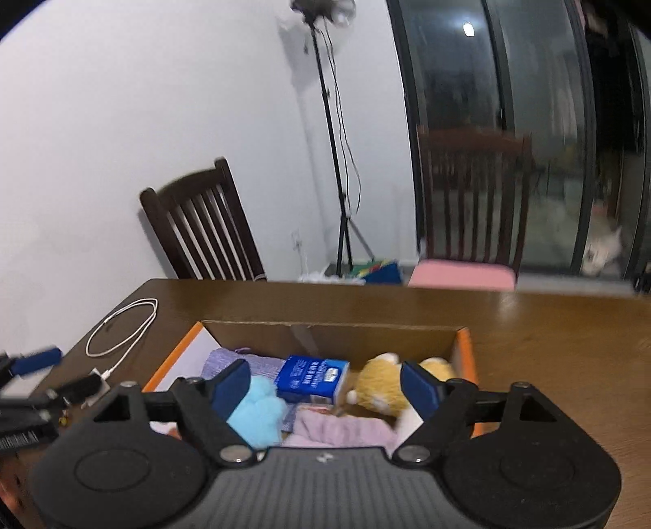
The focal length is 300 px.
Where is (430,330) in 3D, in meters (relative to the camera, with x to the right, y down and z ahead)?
(0.108, 0.038, 0.303)

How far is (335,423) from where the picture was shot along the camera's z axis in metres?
0.255

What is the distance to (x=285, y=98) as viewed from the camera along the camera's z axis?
1.360 m

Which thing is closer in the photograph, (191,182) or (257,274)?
(191,182)

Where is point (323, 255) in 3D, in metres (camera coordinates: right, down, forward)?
(-0.022, -0.253, 1.969)

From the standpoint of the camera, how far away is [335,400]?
0.303 m

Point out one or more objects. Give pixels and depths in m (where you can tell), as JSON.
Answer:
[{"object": "white cable", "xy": [141, 331]}, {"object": "pink cushion", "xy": [464, 275], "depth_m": 0.944}, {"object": "blue packet", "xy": [311, 379], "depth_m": 0.321}, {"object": "tan plush toy", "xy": [383, 383], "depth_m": 0.278}, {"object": "pink cloth", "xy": [346, 431], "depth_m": 0.241}, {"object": "purple knitted cloth", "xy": [218, 360]}]

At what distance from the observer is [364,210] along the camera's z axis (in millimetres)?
1779

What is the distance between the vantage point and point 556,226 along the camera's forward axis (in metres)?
1.533

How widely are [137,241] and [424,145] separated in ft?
3.061

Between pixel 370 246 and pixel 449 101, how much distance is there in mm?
1050

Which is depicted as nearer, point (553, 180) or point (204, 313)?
point (204, 313)

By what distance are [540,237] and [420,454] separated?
2141 mm

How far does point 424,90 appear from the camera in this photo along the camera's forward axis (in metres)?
1.361

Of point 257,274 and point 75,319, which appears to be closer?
point 75,319

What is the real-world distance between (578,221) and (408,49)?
1470 millimetres

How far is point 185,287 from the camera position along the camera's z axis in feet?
2.111

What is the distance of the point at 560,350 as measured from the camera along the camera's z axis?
31.1 centimetres
